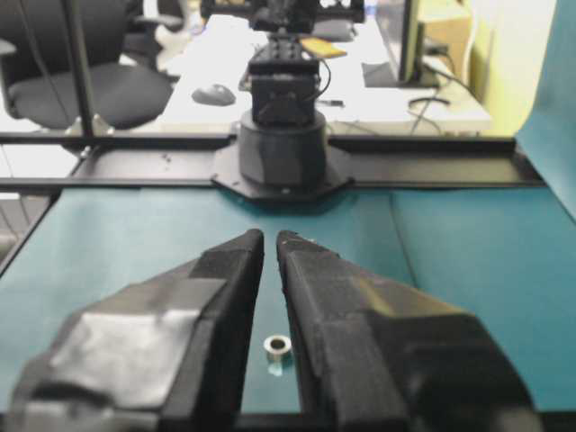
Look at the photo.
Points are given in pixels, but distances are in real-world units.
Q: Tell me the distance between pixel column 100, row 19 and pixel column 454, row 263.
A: About 65.2 in.
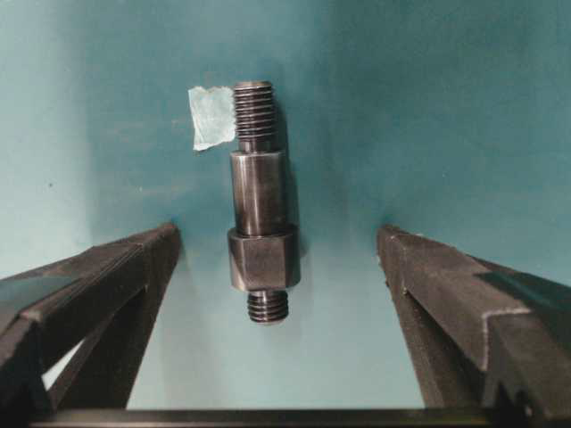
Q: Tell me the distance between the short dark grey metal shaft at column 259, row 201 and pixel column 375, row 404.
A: About 3.2 in.
